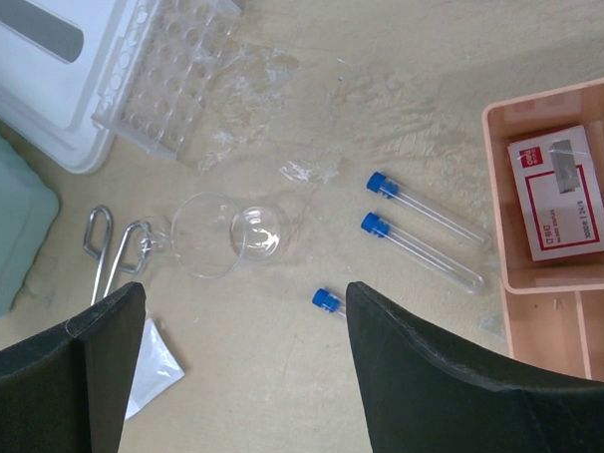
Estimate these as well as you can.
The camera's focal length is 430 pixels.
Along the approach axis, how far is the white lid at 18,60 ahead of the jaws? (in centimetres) About 34.6 cm.
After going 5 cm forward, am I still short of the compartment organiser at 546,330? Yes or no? no
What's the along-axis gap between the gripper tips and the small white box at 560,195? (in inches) 3.5 in or so.
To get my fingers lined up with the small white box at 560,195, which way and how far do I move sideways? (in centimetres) Probably 17.3 cm right.
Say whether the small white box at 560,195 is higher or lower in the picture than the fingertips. In the picture, the small white box at 560,195 appears higher than the fingertips.
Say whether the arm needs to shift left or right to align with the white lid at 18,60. From what I can see, left.
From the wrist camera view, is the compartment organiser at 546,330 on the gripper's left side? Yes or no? no
